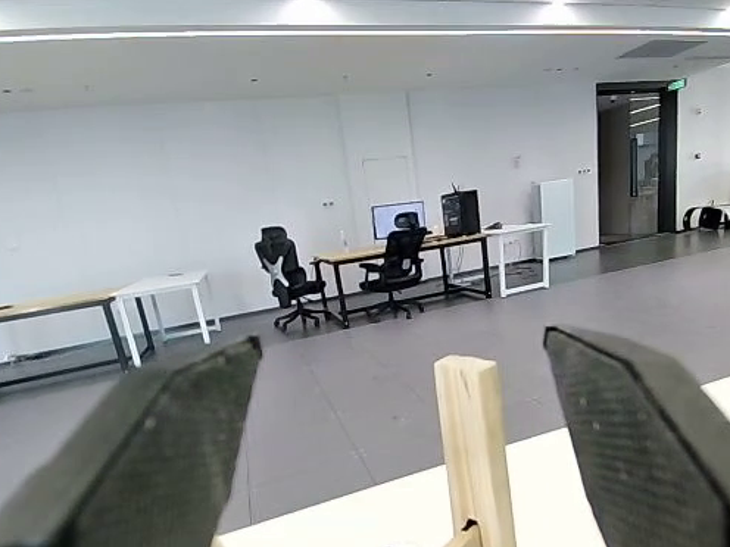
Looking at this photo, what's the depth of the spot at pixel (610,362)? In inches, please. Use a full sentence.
The spot at pixel (610,362) lies at roughly 2.7 inches from the camera.

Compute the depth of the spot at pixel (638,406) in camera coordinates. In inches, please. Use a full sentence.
The spot at pixel (638,406) appears at a camera distance of 2.4 inches.

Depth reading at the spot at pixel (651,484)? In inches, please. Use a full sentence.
The range from the camera to the spot at pixel (651,484) is 2.3 inches.

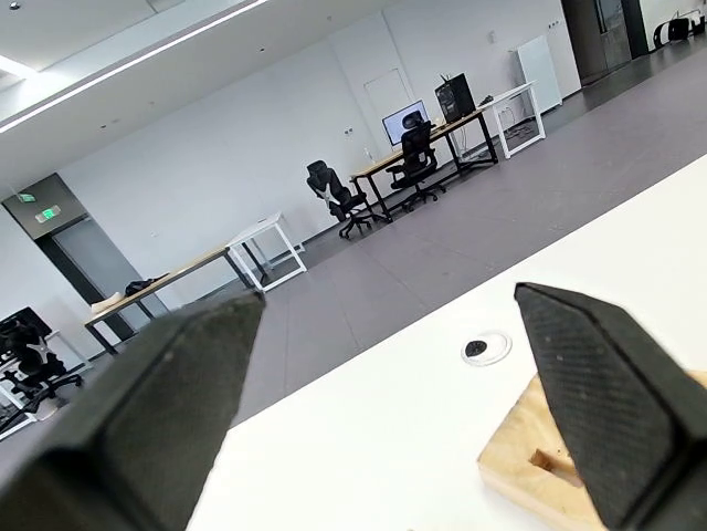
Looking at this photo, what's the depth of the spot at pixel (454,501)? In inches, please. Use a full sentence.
The spot at pixel (454,501) lies at roughly 10.3 inches from the camera.

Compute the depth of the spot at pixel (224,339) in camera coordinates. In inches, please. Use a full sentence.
The spot at pixel (224,339) appears at a camera distance of 3.0 inches.

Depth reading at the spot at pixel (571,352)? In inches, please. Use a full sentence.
The range from the camera to the spot at pixel (571,352) is 2.8 inches.

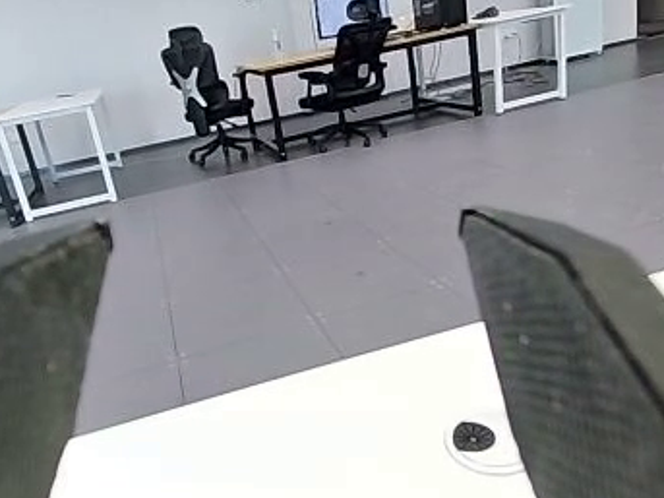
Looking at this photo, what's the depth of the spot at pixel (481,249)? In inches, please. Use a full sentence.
The spot at pixel (481,249) lies at roughly 3.7 inches from the camera.

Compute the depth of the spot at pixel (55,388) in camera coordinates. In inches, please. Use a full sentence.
The spot at pixel (55,388) appears at a camera distance of 3.1 inches.

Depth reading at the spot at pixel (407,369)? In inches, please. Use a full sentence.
The range from the camera to the spot at pixel (407,369) is 20.0 inches.

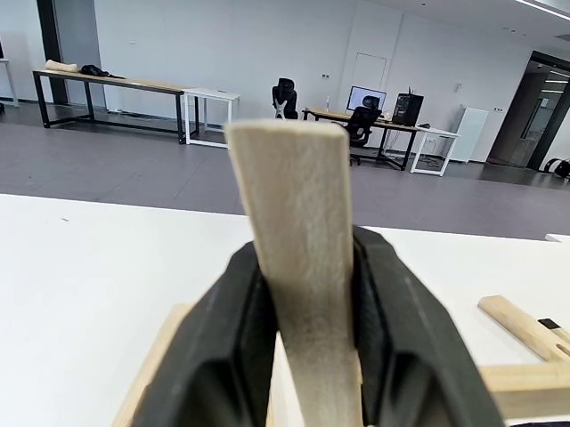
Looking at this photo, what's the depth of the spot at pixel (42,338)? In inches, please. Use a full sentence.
The spot at pixel (42,338) lies at roughly 10.0 inches from the camera.

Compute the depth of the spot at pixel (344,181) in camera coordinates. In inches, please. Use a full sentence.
The spot at pixel (344,181) appears at a camera distance of 2.4 inches.

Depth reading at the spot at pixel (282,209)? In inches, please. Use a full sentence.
The range from the camera to the spot at pixel (282,209) is 2.4 inches.

